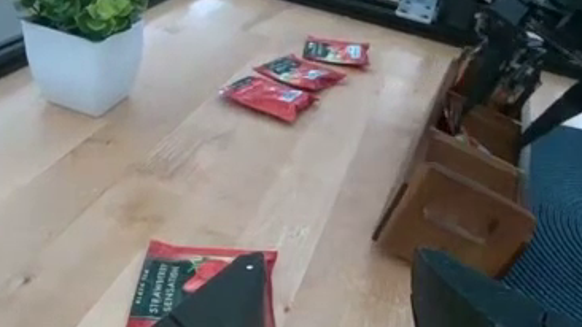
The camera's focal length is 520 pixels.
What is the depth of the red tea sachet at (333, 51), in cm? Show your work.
Real size ≈ 7.7 cm
Edges: (303, 48), (368, 56)
Size in the image = √((368 - 303)² + (56 - 48)²) = 65 px
Distance = focal length · real size / size in the image = 520 · 7.7 / 65 = 61.6 cm
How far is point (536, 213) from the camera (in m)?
0.396
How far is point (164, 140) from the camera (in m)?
0.402
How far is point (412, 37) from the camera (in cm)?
69.4
